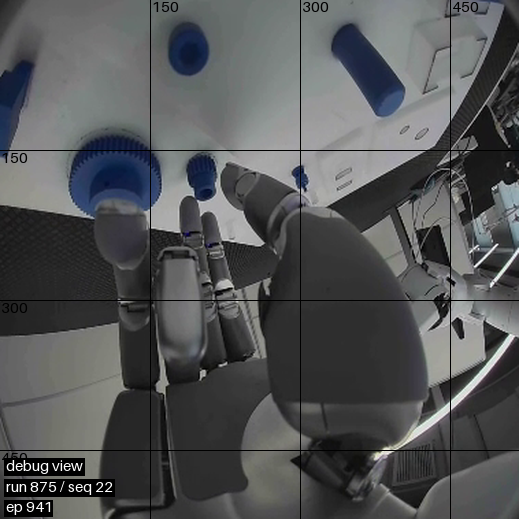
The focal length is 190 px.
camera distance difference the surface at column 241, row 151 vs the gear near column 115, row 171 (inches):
2
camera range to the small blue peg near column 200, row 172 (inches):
5
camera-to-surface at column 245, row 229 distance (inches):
11
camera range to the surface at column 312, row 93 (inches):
4
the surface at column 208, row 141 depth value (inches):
4
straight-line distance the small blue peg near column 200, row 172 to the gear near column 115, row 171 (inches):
2
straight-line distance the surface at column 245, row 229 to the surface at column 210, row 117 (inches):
7
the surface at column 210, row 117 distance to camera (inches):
4
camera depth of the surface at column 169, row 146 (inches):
4
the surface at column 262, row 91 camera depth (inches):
4
